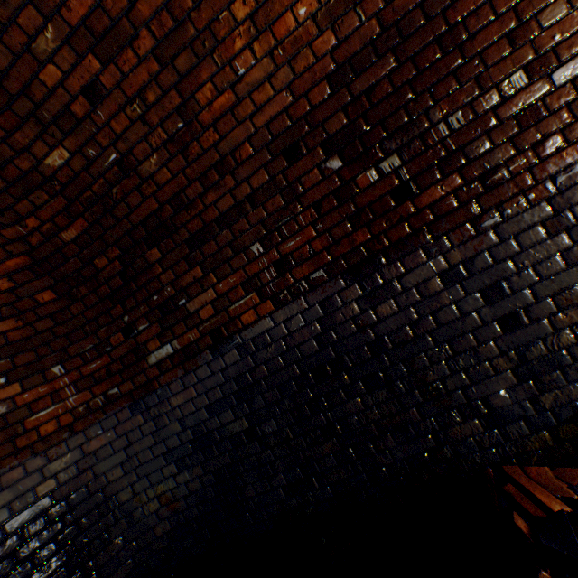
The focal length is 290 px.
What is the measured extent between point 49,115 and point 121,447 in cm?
240

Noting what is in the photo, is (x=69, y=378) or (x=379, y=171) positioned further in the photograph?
(x=69, y=378)

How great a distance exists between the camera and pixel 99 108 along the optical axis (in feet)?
5.75

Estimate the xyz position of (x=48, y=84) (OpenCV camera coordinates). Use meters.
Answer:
(-1.39, -1.18, 1.67)

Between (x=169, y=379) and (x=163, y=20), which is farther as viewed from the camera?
(x=169, y=379)

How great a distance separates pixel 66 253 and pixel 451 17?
2849mm

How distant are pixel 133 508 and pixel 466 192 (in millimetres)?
3231

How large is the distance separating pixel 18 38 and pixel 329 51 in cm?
166

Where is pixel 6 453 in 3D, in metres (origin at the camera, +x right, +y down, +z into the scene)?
(-1.95, 1.14, 2.00)

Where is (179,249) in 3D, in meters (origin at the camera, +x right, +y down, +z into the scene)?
(-0.79, -0.28, 2.07)

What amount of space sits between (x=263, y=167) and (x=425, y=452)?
2.04 metres

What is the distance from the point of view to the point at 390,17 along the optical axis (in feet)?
4.99

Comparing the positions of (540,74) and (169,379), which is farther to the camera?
(169,379)

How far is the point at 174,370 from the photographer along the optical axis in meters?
2.23

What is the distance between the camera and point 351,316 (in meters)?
1.83

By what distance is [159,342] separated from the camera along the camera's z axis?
2.23m

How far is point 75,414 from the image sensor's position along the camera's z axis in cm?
230

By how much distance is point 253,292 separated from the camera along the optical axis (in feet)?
6.53

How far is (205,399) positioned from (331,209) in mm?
1647

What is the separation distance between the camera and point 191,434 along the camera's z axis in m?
2.24

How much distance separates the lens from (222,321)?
2.07 metres
